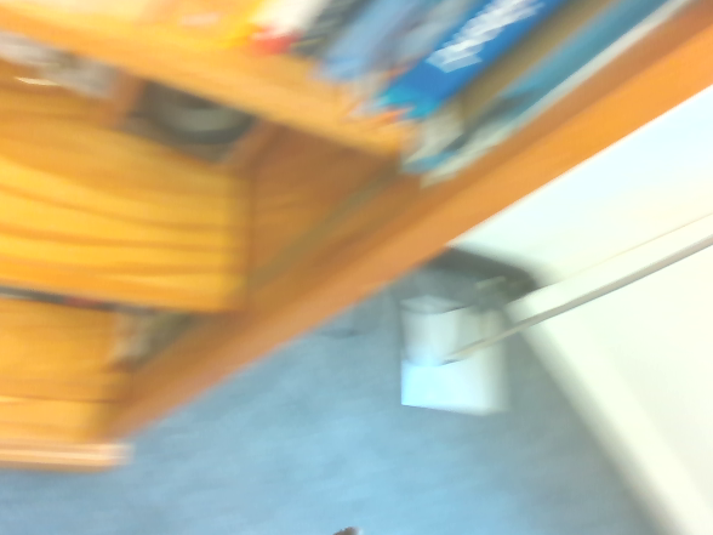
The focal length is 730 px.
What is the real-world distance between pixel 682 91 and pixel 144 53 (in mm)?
275

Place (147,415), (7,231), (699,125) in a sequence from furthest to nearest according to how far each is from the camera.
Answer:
(699,125) > (147,415) > (7,231)

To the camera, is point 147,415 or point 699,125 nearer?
point 147,415

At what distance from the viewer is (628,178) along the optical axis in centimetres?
133.9

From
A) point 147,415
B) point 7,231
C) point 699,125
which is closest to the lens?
point 7,231

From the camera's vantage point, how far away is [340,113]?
44.9 centimetres

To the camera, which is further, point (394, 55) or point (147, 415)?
point (147, 415)

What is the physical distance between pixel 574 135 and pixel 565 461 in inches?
51.34

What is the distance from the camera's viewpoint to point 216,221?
704 millimetres

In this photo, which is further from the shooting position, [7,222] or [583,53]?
[7,222]

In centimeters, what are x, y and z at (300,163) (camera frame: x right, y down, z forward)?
(-5.0, -9.3, 65.2)

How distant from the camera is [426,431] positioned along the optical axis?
53.55 inches

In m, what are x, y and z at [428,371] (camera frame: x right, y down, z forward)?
(0.141, 0.204, 1.435)

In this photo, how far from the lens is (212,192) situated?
2.324 ft

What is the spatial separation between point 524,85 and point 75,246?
0.40 metres

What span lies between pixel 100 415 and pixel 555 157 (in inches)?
29.83

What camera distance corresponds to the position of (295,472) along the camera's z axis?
3.813 ft

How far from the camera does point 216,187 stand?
71.2 centimetres

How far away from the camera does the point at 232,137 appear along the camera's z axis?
0.67 m

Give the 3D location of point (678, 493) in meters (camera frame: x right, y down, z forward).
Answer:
(0.670, 0.470, 1.536)

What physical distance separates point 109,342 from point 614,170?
895 millimetres

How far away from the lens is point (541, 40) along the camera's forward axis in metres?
0.38

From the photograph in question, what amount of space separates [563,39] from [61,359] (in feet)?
2.61
